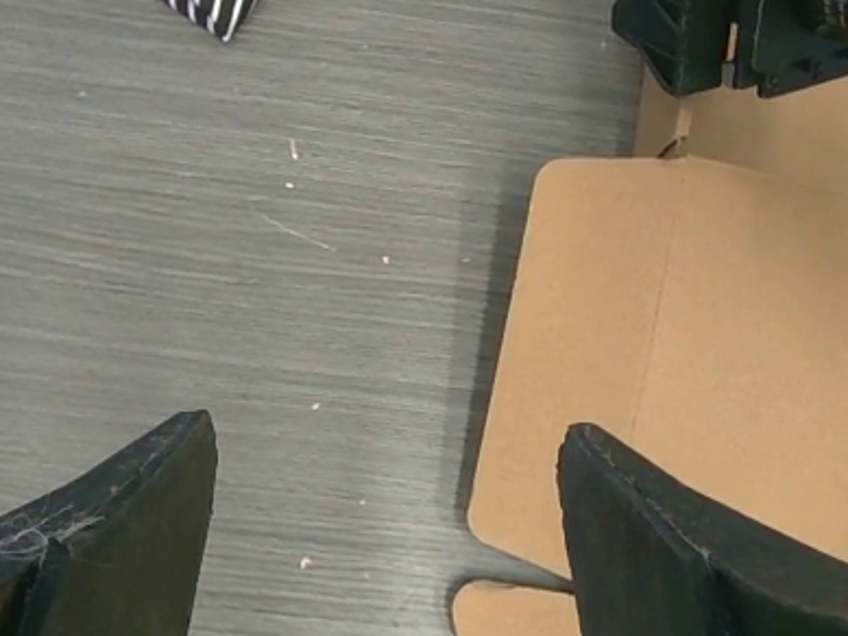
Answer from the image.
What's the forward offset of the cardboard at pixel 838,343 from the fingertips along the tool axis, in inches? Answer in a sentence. To be level with the cardboard at pixel 838,343, the gripper must still advance 5.3 inches.
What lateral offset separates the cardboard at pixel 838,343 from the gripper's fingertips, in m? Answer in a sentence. Centering the tool tip on the cardboard at pixel 838,343 calls for a sideways translation of 0.182 metres to the right.
